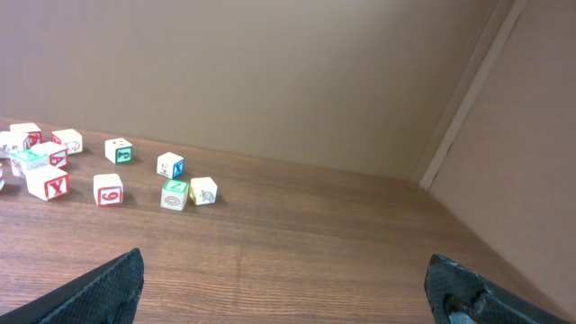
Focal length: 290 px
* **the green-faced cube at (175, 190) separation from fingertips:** 34.2 cm
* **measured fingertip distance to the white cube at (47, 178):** 39.2 cm
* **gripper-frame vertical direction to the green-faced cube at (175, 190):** down
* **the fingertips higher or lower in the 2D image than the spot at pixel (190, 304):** higher
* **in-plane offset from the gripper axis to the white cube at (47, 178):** left: 29.4 cm and down: 9.6 cm
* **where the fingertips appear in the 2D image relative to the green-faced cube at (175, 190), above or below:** below
